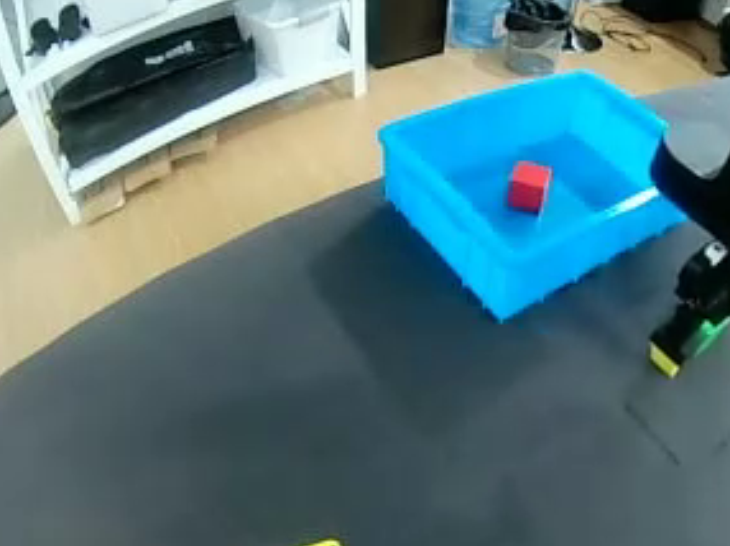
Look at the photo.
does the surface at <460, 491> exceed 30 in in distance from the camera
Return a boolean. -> false
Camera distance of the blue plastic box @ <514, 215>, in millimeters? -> Around 428 mm.
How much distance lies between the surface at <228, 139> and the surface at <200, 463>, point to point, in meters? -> Roughly 1.677 m in a straight line.
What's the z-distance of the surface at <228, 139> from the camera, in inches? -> Roughly 72.3 in.
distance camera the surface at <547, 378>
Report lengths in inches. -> 13.0 in.
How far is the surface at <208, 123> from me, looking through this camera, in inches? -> It's roughly 67.8 in from the lens.
